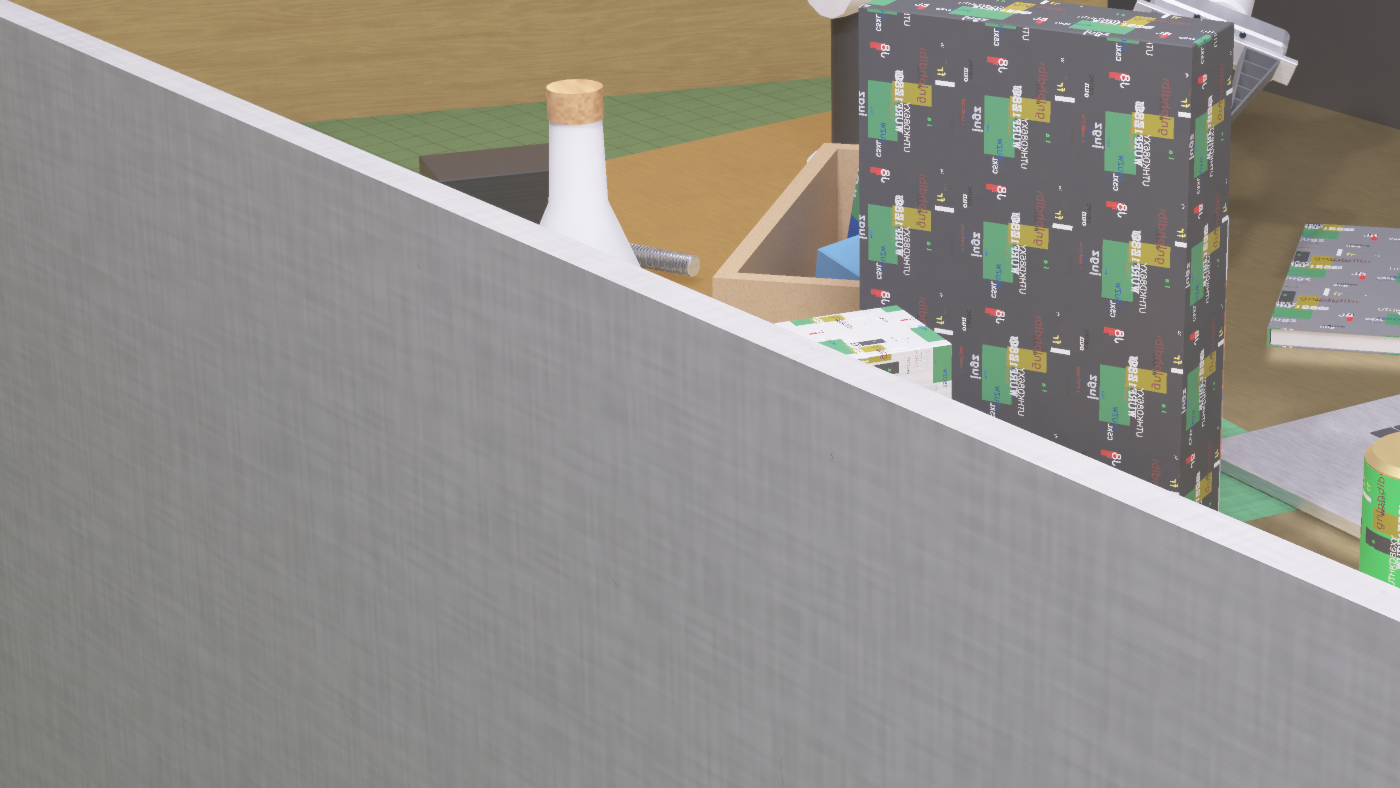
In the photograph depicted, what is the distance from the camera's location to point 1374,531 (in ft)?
6.081

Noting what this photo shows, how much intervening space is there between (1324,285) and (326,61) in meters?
3.322

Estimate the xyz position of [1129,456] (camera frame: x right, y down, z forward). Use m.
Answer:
(0.239, 0.035, 1.942)

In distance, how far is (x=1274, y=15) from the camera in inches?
114.82

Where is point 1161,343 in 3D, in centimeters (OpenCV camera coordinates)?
(25.3, -2.8, 190.9)

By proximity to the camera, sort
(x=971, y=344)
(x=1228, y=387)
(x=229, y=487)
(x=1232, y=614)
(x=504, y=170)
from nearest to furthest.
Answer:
(x=1232, y=614) < (x=229, y=487) < (x=971, y=344) < (x=1228, y=387) < (x=504, y=170)

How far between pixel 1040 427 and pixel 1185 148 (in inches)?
7.59

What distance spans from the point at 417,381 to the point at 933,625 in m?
0.383

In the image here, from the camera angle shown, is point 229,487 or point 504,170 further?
point 504,170

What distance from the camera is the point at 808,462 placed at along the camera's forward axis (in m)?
1.395

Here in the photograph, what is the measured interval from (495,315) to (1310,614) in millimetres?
510

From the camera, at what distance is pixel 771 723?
1.460 m

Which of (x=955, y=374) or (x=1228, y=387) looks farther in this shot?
(x=1228, y=387)

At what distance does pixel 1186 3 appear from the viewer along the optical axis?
2.419 metres

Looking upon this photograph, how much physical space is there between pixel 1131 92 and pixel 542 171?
0.665 metres

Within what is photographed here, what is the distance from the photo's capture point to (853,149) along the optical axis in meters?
2.377

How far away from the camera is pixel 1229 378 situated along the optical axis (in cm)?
228.6

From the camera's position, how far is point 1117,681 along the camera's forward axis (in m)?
1.265

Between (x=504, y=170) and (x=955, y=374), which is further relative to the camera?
(x=504, y=170)

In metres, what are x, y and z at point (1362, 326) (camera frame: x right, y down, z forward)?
(0.444, -0.045, 2.337)

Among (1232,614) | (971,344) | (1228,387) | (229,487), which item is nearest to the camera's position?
(1232,614)

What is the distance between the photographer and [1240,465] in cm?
211.0

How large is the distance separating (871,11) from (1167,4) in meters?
0.534
